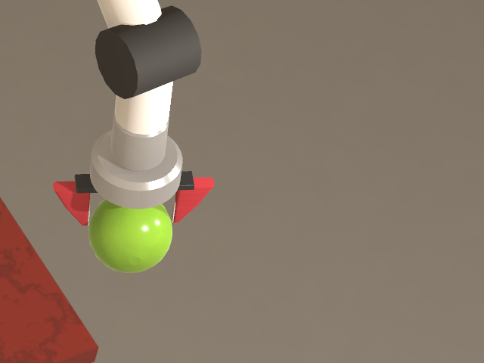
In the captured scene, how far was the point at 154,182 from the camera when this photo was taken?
162.0 centimetres

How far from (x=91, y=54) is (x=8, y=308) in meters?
1.373

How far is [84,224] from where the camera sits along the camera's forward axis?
168.9 cm

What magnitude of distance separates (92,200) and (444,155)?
2.070 feet

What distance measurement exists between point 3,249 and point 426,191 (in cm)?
136.6

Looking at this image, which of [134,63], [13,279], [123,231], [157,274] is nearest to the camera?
[134,63]

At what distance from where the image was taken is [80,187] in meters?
1.649

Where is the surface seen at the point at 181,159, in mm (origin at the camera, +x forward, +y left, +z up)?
(1645, 51, 18)

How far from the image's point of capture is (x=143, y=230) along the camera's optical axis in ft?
5.471

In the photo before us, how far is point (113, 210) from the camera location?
1673mm

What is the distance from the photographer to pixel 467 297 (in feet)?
10.416

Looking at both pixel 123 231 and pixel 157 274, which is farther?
pixel 157 274

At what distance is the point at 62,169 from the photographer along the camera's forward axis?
316.5cm

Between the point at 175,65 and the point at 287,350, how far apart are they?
5.024 ft

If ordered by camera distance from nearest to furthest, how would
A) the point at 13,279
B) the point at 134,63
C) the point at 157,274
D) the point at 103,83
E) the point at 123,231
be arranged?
the point at 134,63 → the point at 123,231 → the point at 13,279 → the point at 157,274 → the point at 103,83

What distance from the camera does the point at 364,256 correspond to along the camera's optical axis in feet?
10.446

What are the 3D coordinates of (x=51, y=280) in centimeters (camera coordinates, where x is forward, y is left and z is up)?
(204.9, 19.7, -10.2)

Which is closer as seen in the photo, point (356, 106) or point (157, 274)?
point (157, 274)

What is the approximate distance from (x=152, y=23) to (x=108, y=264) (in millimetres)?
248

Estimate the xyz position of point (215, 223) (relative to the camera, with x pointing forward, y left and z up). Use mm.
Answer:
(3161, 42, -67)

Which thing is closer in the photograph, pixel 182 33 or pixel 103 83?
pixel 182 33

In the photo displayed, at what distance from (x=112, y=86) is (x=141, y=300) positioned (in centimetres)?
149.4

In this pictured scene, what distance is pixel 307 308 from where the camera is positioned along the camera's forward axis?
3.089 m
